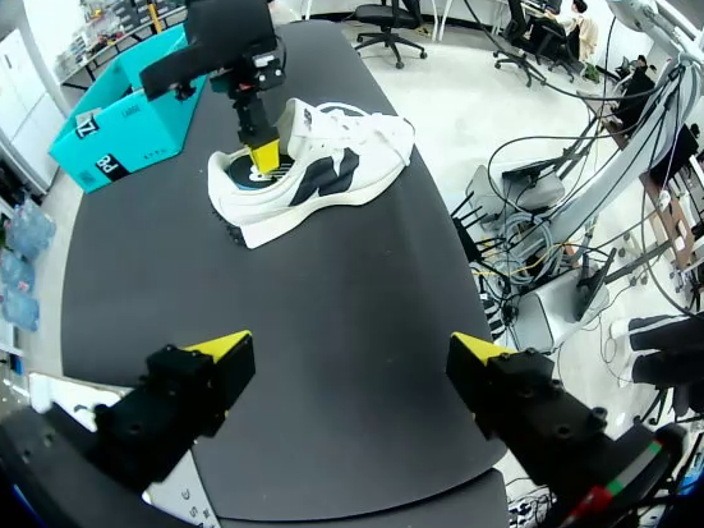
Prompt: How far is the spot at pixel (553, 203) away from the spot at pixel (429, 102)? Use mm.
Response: Best guess: 1127mm.

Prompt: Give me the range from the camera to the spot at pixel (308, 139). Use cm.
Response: 25.6cm or so.

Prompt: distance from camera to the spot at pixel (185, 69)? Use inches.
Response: 5.0in, roughly.

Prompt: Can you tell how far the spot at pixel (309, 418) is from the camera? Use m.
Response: About 0.259m from the camera.

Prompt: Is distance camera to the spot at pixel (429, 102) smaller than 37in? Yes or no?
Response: no

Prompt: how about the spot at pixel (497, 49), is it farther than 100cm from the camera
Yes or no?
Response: yes

